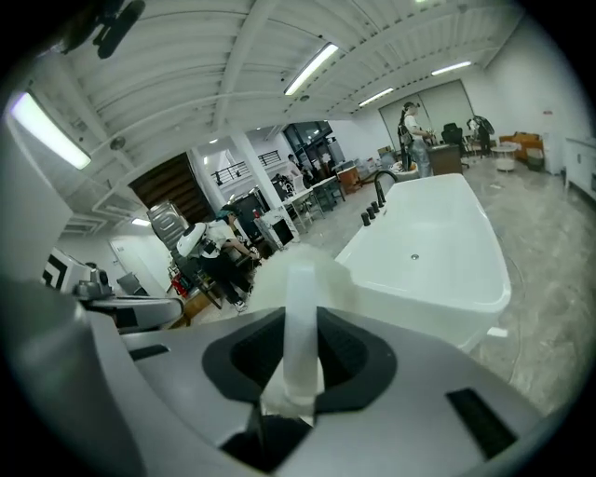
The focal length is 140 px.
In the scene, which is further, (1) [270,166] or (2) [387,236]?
(1) [270,166]

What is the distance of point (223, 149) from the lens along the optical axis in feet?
20.11

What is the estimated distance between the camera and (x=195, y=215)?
139.51 inches

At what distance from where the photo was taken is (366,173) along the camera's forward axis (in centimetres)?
518.1

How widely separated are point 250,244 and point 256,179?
1.37 m

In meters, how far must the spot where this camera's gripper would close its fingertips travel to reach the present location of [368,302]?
0.56

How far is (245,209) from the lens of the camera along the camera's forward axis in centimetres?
285.0

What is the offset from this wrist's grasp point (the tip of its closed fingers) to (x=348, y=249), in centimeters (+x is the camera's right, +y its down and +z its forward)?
(28.2, -0.3, 68.1)

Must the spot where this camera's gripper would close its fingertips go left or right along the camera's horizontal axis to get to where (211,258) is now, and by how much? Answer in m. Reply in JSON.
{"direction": "left", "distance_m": 1.054}

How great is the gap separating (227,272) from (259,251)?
112.4cm

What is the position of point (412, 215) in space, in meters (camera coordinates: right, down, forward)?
(1.210, -0.272, 1.295)

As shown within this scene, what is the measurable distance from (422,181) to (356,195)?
2.86m

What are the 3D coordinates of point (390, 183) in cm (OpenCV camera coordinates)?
(248.7, -159.9, 337.6)

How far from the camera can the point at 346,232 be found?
219.9cm

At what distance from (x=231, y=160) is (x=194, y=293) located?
8.45 m

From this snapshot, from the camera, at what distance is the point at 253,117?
257.7cm

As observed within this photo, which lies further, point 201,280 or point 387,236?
point 201,280

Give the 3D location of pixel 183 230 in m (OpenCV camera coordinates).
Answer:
(-2.150, -0.185, 2.156)

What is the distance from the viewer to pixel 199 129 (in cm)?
189.6

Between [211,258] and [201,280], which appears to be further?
[201,280]

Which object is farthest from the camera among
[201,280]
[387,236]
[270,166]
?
[270,166]

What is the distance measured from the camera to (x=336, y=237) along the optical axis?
2230 mm

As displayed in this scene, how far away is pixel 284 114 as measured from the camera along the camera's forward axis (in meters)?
2.99

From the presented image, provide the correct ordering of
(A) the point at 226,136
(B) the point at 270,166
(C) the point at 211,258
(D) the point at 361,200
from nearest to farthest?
(C) the point at 211,258 < (A) the point at 226,136 < (D) the point at 361,200 < (B) the point at 270,166

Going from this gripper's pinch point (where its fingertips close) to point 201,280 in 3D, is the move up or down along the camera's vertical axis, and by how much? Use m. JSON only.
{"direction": "down", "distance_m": 0.581}

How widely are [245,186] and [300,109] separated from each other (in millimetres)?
6474

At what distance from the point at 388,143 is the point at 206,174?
6.20 m
